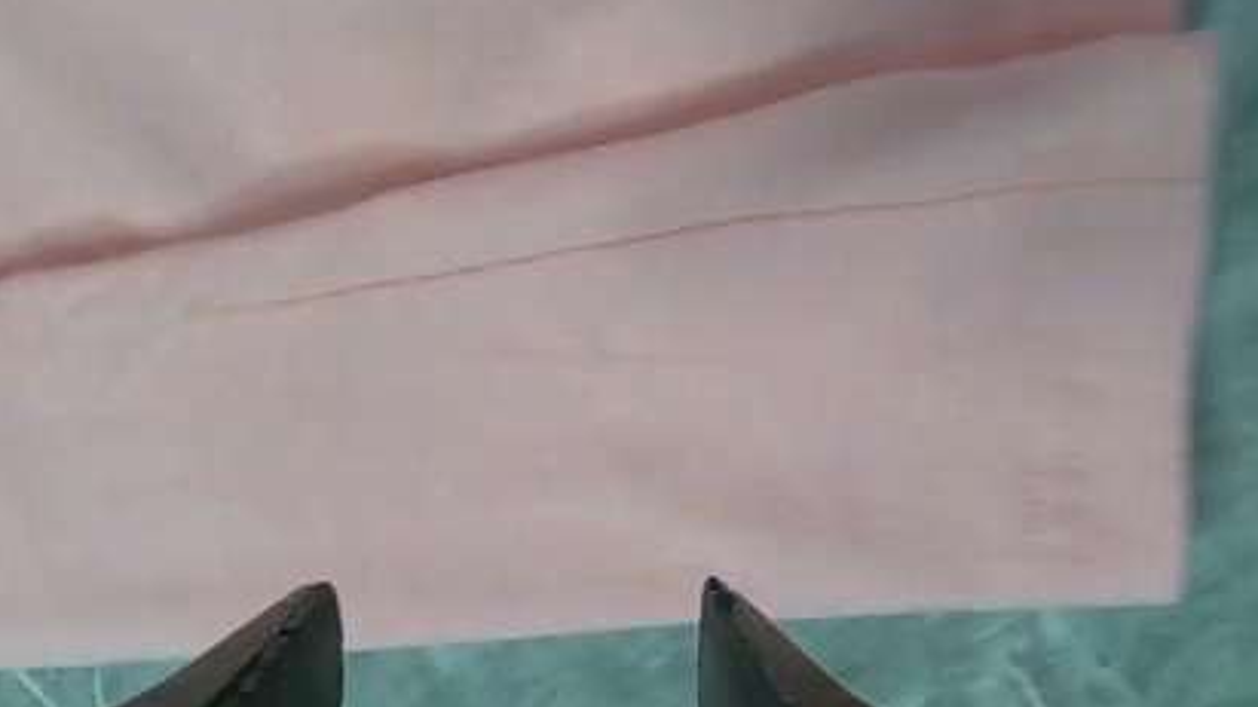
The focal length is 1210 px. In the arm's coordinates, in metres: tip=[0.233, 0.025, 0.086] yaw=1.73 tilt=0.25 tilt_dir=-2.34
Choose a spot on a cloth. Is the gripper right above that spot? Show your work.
Cloth: at (503, 182)
Spot straight below the gripper: (599, 297)
Gap right in the picture ≈ -0.016 m
Gap up in the picture ≈ 0.021 m
Picture right, in the arm's axes = (cos(yaw), sin(yaw)) = (cos(1.73), sin(1.73)) = (-0.159, 0.987)
Picture up, in the arm's axes = (-sin(yaw), cos(yaw)) = (-0.987, -0.159)
Move = gap right · picture right + gap up · picture up = -0.016 · (-0.159, 0.987) + 0.021 · (-0.987, -0.159) = (-0.018, -0.019) m
New position = tip + move = (0.233, 0.025) + (-0.018, -0.019) = (0.215, 0.006) m
Length of the move = √((-0.018)² + (-0.019)²) = 0.026 m
Lined up (within 0.02 m)? 0.026 ≥ 0.02, so no
